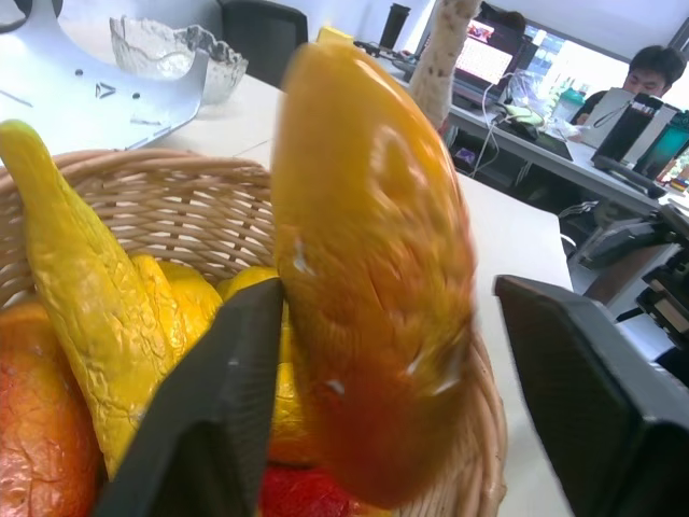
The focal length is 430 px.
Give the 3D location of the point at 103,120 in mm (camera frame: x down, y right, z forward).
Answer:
(-124, -214, 373)

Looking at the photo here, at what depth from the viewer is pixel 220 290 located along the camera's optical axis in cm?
24.1

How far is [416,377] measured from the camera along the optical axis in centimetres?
8.2

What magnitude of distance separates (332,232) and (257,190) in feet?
0.53

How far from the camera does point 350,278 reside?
0.268 feet

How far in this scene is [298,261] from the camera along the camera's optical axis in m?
0.09

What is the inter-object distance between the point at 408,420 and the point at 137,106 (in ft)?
1.39

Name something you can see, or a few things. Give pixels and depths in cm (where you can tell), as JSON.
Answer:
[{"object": "banana", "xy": [81, 302], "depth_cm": 15.0}, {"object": "mango", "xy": [373, 280], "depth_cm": 8.0}, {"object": "seated person", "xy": [650, 70]}]

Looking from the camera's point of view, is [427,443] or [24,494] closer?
[427,443]

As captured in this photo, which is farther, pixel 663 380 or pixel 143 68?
pixel 143 68

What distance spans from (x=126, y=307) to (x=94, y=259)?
0.073 feet

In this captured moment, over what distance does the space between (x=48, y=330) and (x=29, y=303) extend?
0.083 ft

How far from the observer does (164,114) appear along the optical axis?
15.88 inches

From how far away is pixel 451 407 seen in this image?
86mm

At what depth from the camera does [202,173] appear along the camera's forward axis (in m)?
0.22

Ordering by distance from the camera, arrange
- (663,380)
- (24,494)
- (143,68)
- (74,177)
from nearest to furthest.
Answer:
1. (663,380)
2. (24,494)
3. (74,177)
4. (143,68)

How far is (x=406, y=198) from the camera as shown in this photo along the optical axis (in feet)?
0.27

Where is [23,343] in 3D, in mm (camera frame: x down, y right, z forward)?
(31, -118, 154)
